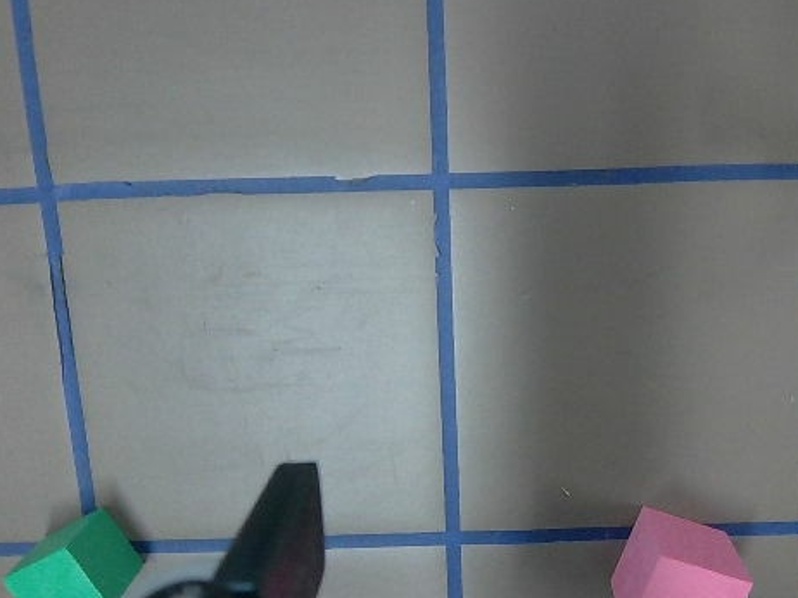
In the gripper's camera frame, the direction toward the pink cube is down.
The lateral correction needed for the pink cube is to the right.
Along the tool axis, the pink cube sits beyond the tool tip by 28.4 centimeters.
